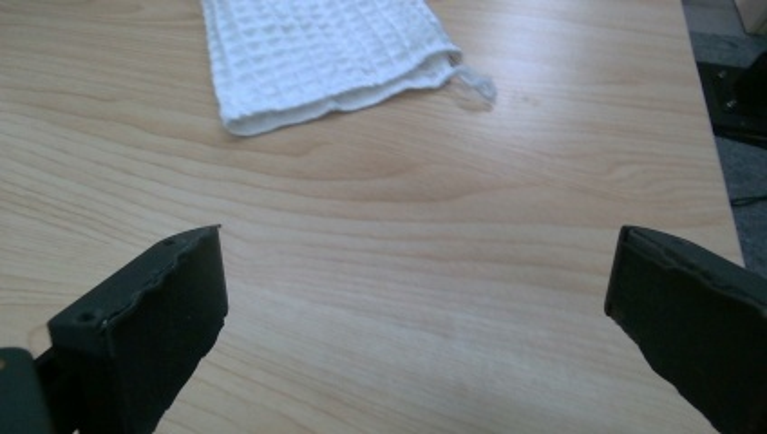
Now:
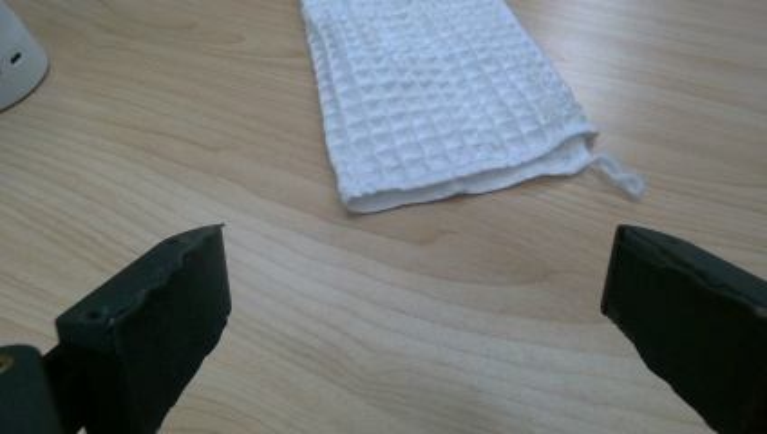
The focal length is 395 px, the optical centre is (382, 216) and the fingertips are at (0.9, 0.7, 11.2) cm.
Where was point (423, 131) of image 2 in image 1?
[301, 64]
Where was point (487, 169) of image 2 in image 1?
[356, 87]
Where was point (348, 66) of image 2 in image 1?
[231, 14]
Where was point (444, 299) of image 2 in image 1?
[316, 194]
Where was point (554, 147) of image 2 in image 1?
[418, 65]
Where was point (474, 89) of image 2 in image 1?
[352, 28]
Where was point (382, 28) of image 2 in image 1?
out of view
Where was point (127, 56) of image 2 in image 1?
[26, 31]
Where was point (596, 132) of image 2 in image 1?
[457, 51]
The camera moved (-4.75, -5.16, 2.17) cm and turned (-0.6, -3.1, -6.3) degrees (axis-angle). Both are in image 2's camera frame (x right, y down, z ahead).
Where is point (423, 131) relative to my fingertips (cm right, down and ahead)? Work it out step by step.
Same point in image 1: (301, 64)
Lens distortion: small
With the camera's turn undone = (301, 64) rotated by (0.6, 3.1, 6.3) degrees = (340, 54)
Shift in x = 340 - 423 = -83 px
Pixels from centre = 340 - 382 = -42 px
Depth = (focal length * move right - pixels from centre * move ahead) / shift = (395 * (-4.75) - (-42) * 2.17) / (-83) = (-1876.25 - (-91.14)) / (-83) = -1785.11 / (-83) = 21.5 cm
Right of the camera = (x - centre x) * depth / focal length = (423 - 382) * 21.5 / 395 = 2.2 cm
Down from the camera = (y - centre y) * depth / focal length = (131 - 216) * 21.5 / 395 = -4.6 cm
Offset = (right, down, depth) - fingertips = (2.2, -4.6, 21.5) - (0.9, 0.7, 11.2) = (1.3, -5.3, 10.3) cm
Would the fingertips close on that exact spot? no
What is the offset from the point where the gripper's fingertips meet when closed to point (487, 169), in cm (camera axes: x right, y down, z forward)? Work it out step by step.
Same point in image 1: (356, 87)
Lens distortion: small
With the camera's turn undone = (356, 87) rotated by (0.6, 3.1, 6.3) degrees = (392, 82)
Shift in x = 392 - 487 = -95 px
Pixels from centre = 392 - 382 = 10 px
Depth = (focal length * move right - pixels from centre * move ahead) / shift = (395 * (-4.75) - 10 * 2.17) / (-95) = (-1876.25 - 21.7) / (-95) = -1897.95 / (-95) = 20.0 cm
Right of the camera = (x - centre x) * depth / focal length = (487 - 382) * 20.0 / 395 = 5.3 cm
Down from the camera = (y - centre y) * depth / focal length = (169 - 216) * 20.0 / 395 = -2.4 cm
Offset = (right, down, depth) - fingertips = (5.3, -2.4, 20.0) - (0.9, 0.7, 11.2) = (4.4, -3.1, 8.8) cm
Would the fingertips close on that exact spot? no
